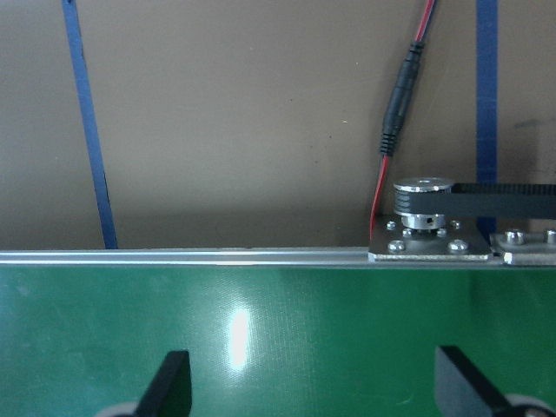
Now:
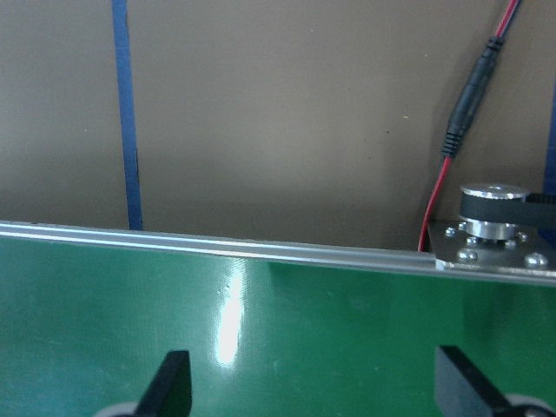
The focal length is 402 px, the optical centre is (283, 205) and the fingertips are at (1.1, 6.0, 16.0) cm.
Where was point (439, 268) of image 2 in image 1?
[371, 260]
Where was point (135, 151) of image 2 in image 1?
[103, 174]
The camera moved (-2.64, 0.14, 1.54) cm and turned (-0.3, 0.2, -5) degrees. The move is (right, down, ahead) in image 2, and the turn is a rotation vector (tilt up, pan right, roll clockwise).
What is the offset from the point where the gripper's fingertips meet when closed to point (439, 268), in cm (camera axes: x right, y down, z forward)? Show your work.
Match in image 1: (371, 260)
Lens distortion: small
Corrected for the turn = (371, 260) rotated by (0.3, -0.2, 5) degrees = (364, 265)
Shift in x = 364 - 439 = -75 px
Pixels from centre = 364 - 283 = 81 px
Depth = (focal length * move right - pixels from centre * move ahead) / shift = (402 * (-2.64) - 81 * 1.54) / (-75) = (-1061.28 - 124.74) / (-75) = -1186.02 / (-75) = 15.8 cm
Right of the camera = (x - centre x) * depth / focal length = (439 - 283) * 15.8 / 402 = 6.1 cm
Down from the camera = (y - centre y) * depth / focal length = (268 - 205) * 15.8 / 402 = 2.5 cm
From the fingertips = (right, down, depth) - fingertips = (6.1, 2.5, 15.8) - (1.1, 6.0, 16.0) = (5.0, -3.5, -0.2) cm
Between the fingers? no
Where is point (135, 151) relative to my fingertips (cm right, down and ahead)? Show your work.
Match in image 1: (103, 174)
Lens distortion: small
Corrected for the turn = (103, 174) rotated by (0.3, -0.2, 5) degrees = (105, 156)
Shift in x = 105 - 135 = -30 px
Pixels from centre = 105 - 283 = -178 px
Depth = (focal length * move right - pixels from centre * move ahead) / shift = (402 * (-2.64) - (-178) * 1.54) / (-30) = (-1061.28 - (-274.12)) / (-30) = -787.16 / (-30) = 26.2 cm
Right of the camera = (x - centre x) * depth / focal length = (135 - 283) * 26.2 / 402 = -9.6 cm
Down from the camera = (y - centre y) * depth / focal length = (151 - 205) * 26.2 / 402 = -3.5 cm
From the fingertips = (right, down, depth) - fingertips = (-9.6, -3.5, 26.2) - (1.1, 6.0, 16.0) = (-10.7, -9.5, 10.2) cm
Between the fingers? no
